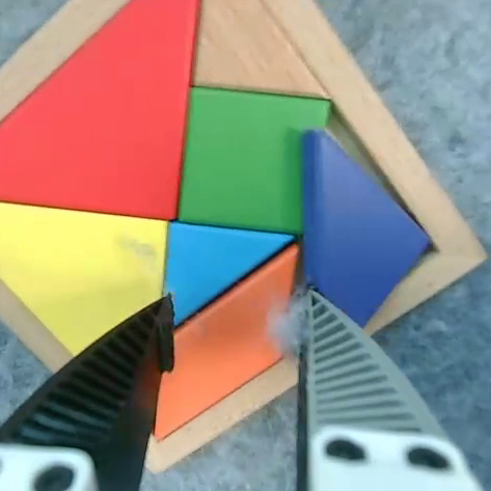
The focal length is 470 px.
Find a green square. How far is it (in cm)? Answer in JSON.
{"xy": [247, 159], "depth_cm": 12.2}
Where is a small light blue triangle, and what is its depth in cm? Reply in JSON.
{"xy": [215, 262], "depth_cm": 13.0}
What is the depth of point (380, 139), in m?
0.121
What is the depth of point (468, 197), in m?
0.131
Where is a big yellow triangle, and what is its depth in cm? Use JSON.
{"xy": [56, 262], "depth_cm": 13.4}
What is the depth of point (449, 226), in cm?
12.6
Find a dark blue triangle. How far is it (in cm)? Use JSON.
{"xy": [357, 243], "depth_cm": 12.7}
